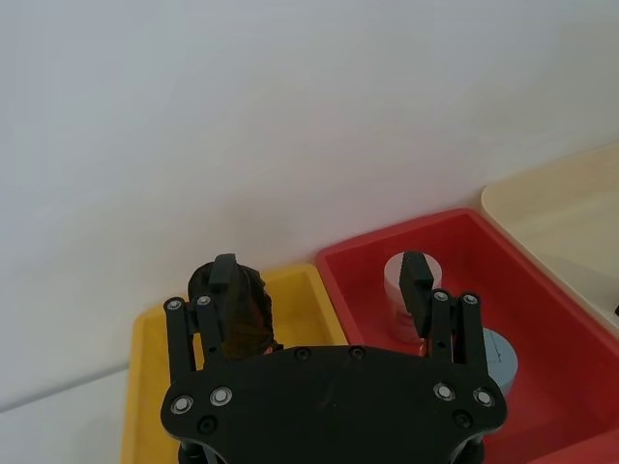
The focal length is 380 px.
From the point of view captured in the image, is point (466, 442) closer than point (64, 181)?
Yes

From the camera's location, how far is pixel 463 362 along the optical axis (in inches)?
5.04

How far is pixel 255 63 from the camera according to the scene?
276 mm

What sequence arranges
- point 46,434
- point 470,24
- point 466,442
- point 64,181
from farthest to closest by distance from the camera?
point 46,434
point 470,24
point 64,181
point 466,442

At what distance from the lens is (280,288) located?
0.385 m

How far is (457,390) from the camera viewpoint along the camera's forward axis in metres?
0.104

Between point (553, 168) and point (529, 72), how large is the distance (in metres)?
0.140

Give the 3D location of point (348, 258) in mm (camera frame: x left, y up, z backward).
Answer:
(-42, -26, -399)

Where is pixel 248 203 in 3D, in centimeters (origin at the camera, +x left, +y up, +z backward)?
(5.4, 2.6, -33.9)

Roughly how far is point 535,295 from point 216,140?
30.3 centimetres

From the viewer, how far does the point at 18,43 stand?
22.2cm

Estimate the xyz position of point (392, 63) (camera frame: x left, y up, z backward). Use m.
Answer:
(-0.069, 0.141, -0.314)

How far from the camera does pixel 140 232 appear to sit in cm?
31.5

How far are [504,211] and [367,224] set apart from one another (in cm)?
18.3

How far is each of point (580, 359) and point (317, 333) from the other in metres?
0.230

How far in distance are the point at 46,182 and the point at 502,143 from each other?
421 mm

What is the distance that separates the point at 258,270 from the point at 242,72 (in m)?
0.192

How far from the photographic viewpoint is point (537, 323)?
1.114 ft

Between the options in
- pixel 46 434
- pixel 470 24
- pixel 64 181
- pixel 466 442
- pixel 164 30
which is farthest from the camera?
pixel 46 434

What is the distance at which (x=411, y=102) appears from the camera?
0.341m

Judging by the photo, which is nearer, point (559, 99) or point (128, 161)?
point (128, 161)

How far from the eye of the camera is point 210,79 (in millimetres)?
271

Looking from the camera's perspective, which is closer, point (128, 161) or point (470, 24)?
point (128, 161)
